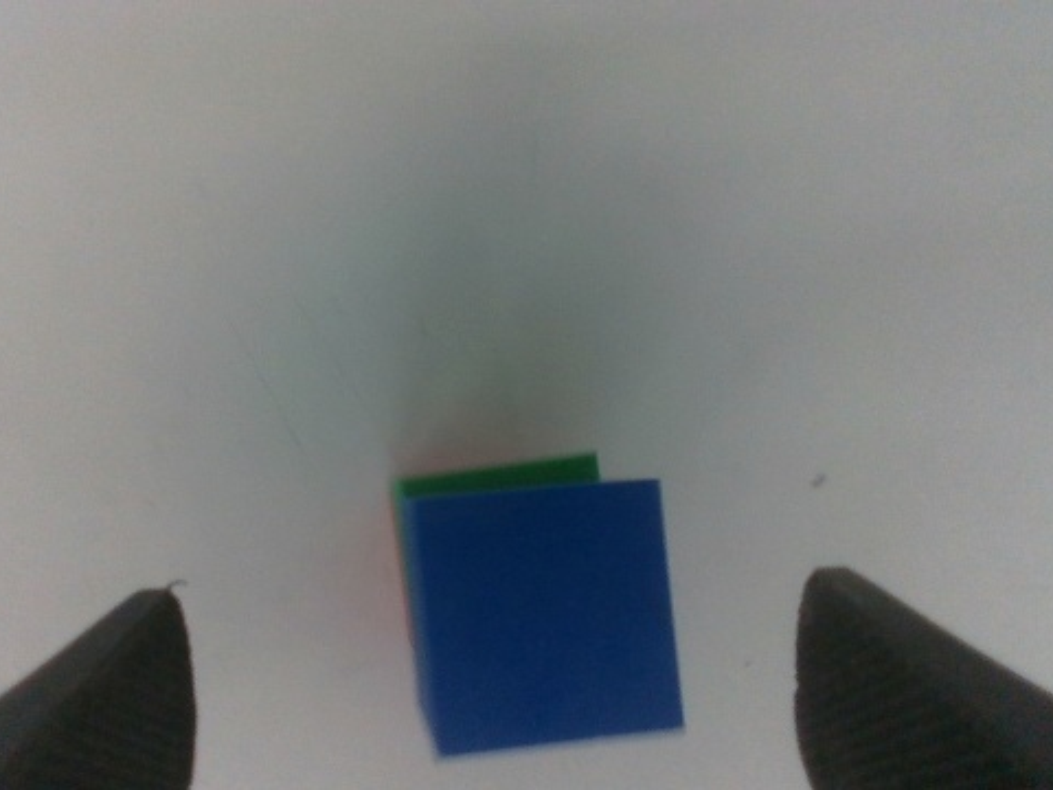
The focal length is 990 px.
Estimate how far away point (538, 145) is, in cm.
33.3
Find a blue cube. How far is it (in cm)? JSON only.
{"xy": [545, 615], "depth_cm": 21.0}
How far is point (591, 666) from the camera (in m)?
0.210
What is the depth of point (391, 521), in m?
0.321
